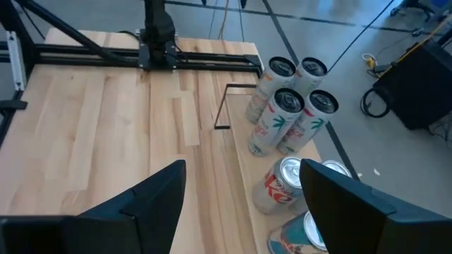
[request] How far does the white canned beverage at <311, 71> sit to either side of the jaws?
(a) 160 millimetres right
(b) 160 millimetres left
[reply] (a) 160 millimetres right
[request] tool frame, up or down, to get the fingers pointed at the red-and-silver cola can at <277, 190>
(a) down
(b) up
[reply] (a) down
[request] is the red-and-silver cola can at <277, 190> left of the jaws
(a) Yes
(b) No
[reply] (b) No
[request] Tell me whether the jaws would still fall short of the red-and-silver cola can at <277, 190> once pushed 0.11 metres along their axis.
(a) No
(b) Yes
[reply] (b) Yes
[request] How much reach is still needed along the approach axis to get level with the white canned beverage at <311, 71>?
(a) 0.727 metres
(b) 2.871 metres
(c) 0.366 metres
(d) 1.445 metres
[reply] (c) 0.366 metres
